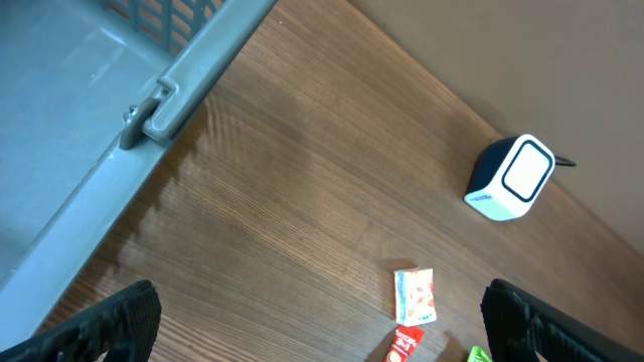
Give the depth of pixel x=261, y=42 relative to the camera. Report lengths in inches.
17.5in
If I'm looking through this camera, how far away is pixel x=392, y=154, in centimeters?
50.0cm
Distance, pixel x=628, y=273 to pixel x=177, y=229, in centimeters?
89.4cm
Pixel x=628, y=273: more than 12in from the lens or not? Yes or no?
yes
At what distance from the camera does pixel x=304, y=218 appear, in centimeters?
43.1cm
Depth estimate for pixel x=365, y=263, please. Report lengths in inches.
17.9in
